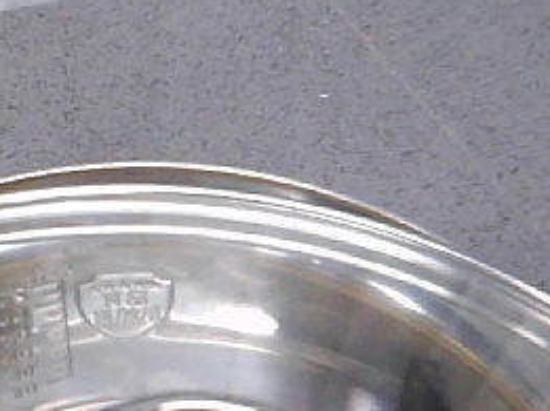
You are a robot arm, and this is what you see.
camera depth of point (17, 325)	17 centimeters
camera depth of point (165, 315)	18 centimeters
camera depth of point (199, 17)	57 centimeters
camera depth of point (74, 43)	55 centimeters
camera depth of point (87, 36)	55 centimeters
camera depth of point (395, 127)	52 centimeters
